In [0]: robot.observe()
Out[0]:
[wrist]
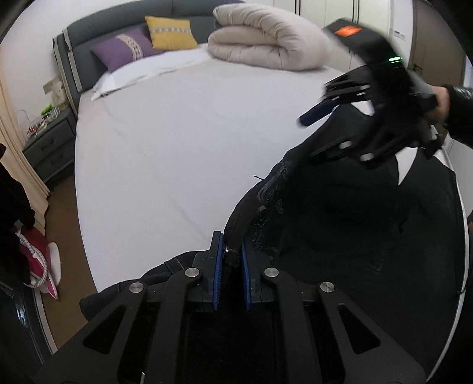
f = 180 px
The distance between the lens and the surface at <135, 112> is 0.467 metres.
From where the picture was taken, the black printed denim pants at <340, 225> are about 0.150 metres away.
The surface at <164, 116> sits 0.424 metres from the camera.
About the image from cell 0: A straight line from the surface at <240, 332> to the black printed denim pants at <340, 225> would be 0.127 metres long.
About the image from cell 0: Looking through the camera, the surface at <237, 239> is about 0.121 metres away.
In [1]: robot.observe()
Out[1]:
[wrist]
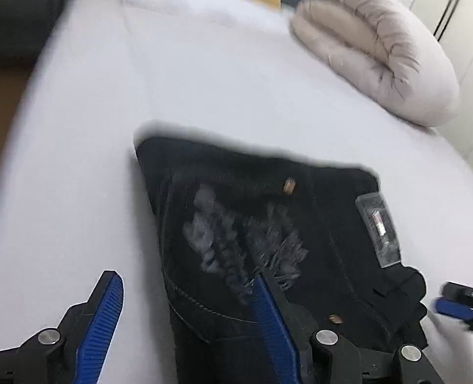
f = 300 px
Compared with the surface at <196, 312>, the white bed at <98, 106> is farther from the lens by 0.138 metres.
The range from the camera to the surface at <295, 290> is 0.208 metres.
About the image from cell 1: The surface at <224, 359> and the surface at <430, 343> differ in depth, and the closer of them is the surface at <224, 359>.
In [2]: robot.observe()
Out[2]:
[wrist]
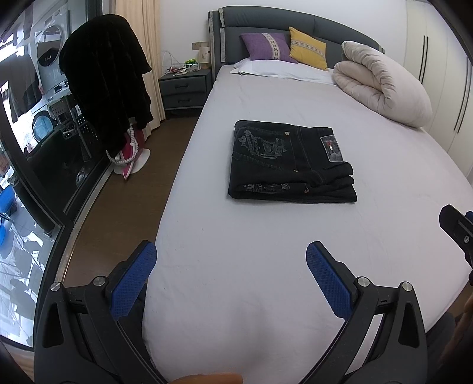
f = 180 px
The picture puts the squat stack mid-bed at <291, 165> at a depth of 0.326 metres.
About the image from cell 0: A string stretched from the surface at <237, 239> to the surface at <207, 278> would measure 0.051 metres.
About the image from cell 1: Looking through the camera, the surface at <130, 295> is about 0.169 metres away.
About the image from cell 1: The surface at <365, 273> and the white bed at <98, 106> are 0.320 metres apart.
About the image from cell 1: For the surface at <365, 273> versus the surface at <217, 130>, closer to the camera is the surface at <365, 273>.
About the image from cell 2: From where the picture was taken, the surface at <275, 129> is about 0.410 metres away.
